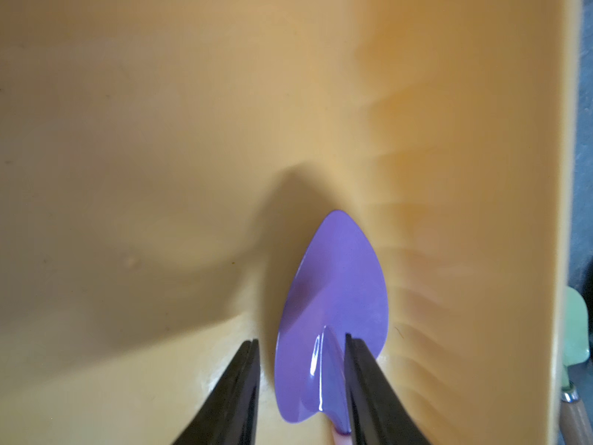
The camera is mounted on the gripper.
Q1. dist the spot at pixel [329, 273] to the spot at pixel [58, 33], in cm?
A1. About 12.1 centimetres apart.

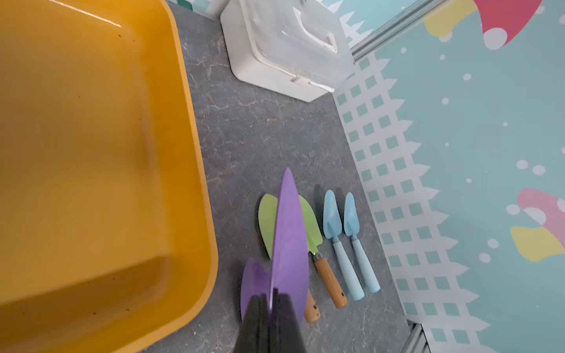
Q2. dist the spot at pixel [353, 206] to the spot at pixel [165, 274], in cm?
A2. About 45.6 centimetres apart.

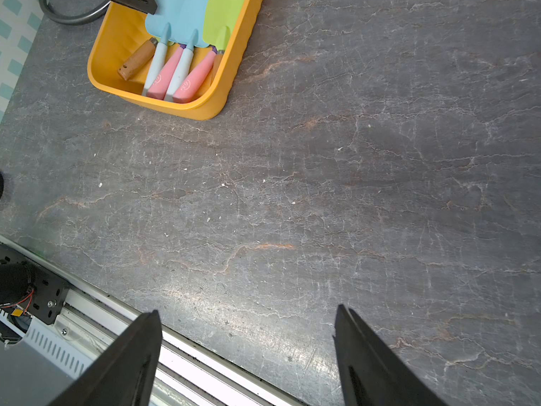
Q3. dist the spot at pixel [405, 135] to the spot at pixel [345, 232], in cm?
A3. About 14.3 centimetres apart.

